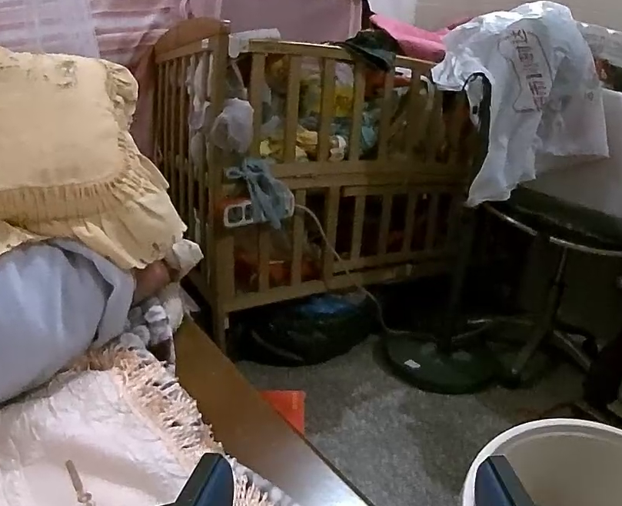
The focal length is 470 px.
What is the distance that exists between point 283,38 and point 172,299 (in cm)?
95.3

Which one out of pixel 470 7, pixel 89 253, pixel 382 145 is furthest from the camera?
pixel 470 7

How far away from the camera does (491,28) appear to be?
93.4cm

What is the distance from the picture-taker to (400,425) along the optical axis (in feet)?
3.42

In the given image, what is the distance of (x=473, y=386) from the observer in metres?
1.16

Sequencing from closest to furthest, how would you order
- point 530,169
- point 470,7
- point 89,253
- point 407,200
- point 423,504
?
point 89,253, point 423,504, point 530,169, point 407,200, point 470,7

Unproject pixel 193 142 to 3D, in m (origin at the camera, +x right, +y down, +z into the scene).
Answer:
(-0.278, -0.267, 1.085)

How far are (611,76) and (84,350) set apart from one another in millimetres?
1365

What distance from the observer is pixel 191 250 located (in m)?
0.56

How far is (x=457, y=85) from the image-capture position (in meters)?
1.18

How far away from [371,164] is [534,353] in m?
0.69

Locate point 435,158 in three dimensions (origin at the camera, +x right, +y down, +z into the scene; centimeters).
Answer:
(34.3, -27.6, 129.5)

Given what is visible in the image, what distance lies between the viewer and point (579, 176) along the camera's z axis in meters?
1.09

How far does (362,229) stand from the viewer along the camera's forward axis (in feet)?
4.10

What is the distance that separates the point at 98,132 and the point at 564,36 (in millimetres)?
961

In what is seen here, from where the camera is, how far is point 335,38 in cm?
130.6

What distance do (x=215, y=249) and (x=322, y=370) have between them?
45.0 centimetres

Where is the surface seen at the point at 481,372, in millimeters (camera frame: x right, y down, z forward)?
(464, 314, 1199)

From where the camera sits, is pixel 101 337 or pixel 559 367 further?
pixel 559 367

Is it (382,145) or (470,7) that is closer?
(382,145)

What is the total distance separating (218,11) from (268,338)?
0.87 meters

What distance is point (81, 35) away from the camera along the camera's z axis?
66.8 cm

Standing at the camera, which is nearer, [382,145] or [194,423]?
[194,423]
